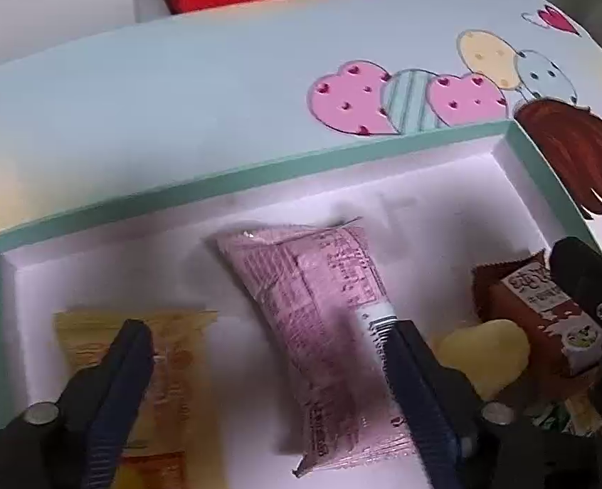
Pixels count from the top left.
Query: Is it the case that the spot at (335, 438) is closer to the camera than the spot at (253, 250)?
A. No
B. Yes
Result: B
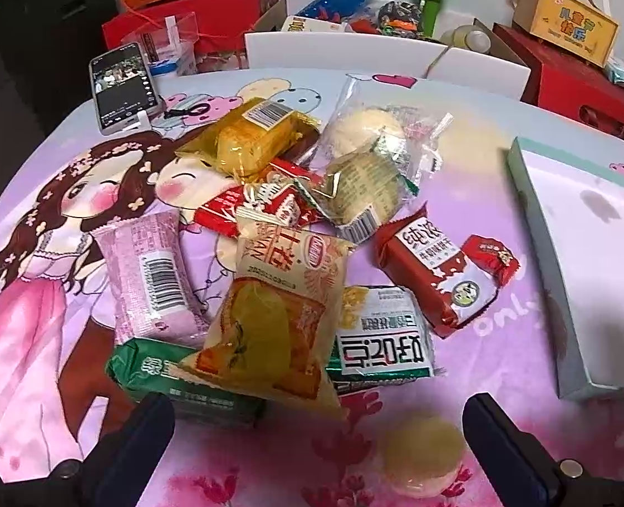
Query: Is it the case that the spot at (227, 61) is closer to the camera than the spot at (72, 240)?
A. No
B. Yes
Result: A
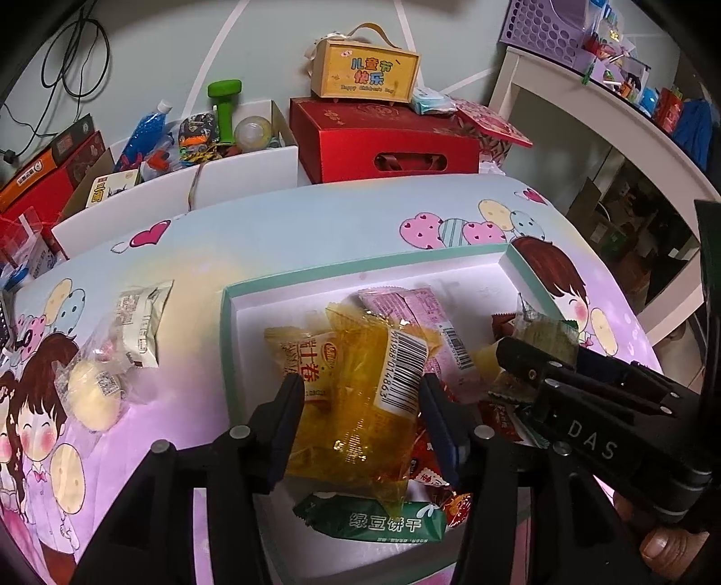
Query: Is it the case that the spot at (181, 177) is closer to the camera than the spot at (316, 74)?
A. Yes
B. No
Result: A
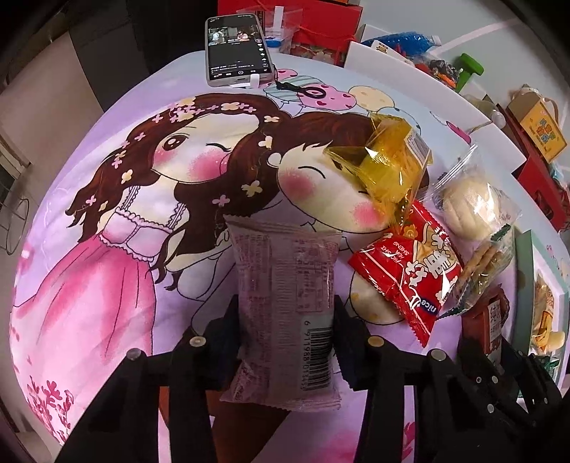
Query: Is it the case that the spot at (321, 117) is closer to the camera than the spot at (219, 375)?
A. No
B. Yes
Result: A
